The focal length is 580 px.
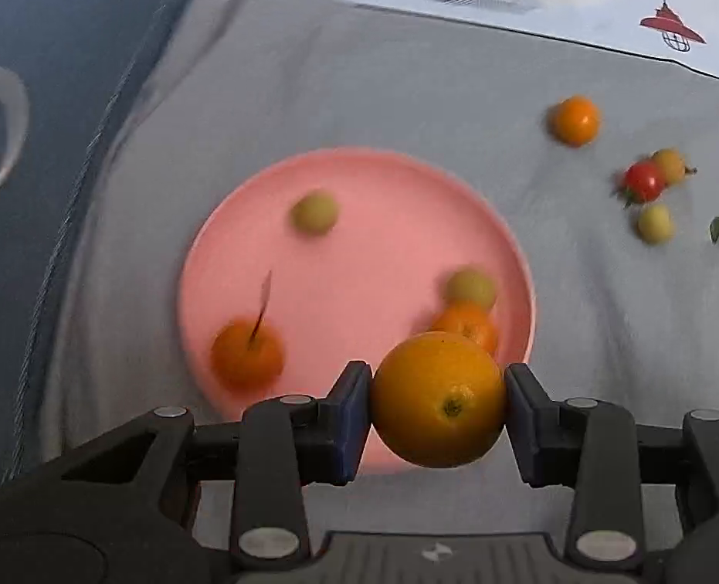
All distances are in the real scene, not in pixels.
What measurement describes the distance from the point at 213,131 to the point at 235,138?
1.6 cm

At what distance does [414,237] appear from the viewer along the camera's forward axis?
0.35 m

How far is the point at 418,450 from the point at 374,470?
16.9cm

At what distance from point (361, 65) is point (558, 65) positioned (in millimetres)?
175

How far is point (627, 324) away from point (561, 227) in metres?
0.08

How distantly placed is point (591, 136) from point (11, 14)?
0.41m

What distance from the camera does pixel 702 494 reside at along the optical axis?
0.236 feet

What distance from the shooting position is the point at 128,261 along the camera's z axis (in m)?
0.32

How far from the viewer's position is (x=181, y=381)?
0.990ft

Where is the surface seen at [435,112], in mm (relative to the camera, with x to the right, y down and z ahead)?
(56, -136, 419)

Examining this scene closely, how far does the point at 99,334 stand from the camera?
295 millimetres

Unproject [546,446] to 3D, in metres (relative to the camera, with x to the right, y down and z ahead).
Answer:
(0.033, 0.029, 0.098)

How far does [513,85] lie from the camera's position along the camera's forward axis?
0.44 metres

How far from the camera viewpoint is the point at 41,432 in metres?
0.26

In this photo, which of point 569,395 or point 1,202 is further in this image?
point 569,395

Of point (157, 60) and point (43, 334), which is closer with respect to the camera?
point (43, 334)

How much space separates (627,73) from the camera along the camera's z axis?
0.45 meters

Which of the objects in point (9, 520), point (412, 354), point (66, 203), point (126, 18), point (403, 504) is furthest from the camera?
point (126, 18)

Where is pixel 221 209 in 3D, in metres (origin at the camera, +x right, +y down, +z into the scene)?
(-0.083, -0.047, 0.332)

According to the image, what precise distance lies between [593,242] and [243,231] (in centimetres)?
23.1

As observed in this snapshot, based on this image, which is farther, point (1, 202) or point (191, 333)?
point (191, 333)

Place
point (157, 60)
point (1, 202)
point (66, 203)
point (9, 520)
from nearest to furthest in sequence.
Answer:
point (9, 520) → point (1, 202) → point (66, 203) → point (157, 60)

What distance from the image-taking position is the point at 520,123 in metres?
0.42
